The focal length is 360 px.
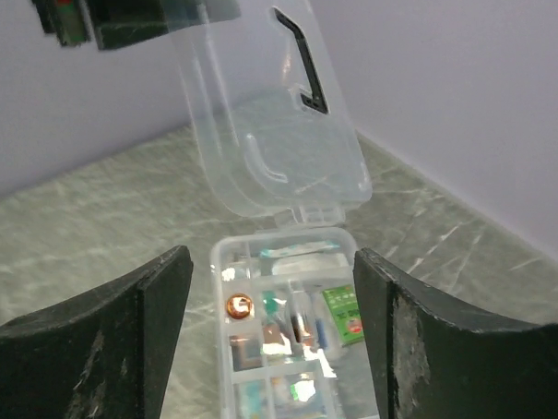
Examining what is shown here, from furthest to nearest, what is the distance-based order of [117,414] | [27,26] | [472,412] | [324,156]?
1. [27,26]
2. [324,156]
3. [117,414]
4. [472,412]

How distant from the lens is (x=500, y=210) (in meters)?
0.616

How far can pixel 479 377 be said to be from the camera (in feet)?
0.182

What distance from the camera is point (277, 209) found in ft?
0.653

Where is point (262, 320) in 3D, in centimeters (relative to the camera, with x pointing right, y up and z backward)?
(-1.6, -10.8, -35.2)

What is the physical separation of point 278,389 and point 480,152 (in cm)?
50.9

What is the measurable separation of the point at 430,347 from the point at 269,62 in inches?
7.75

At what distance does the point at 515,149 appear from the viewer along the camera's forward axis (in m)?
0.551

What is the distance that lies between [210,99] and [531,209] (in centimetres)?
59.5

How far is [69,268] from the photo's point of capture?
0.507m

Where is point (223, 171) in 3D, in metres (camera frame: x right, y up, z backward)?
(-0.028, 0.019, -0.182)

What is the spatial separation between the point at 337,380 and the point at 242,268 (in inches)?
7.19

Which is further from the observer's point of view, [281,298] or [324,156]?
[281,298]

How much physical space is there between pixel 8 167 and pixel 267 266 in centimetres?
47.6

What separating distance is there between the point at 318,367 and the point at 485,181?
47.2cm

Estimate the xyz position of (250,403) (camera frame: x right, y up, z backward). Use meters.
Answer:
(-0.024, -0.161, -0.299)

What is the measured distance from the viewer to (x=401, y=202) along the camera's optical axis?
2.096ft

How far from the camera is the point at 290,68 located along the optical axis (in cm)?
24.4

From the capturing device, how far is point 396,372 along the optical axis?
0.095 meters

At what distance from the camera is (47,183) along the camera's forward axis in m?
0.613

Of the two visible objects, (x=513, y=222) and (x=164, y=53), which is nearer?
(x=513, y=222)

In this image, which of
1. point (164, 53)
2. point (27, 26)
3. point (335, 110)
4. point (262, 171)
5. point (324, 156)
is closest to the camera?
point (262, 171)

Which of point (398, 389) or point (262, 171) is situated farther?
point (262, 171)
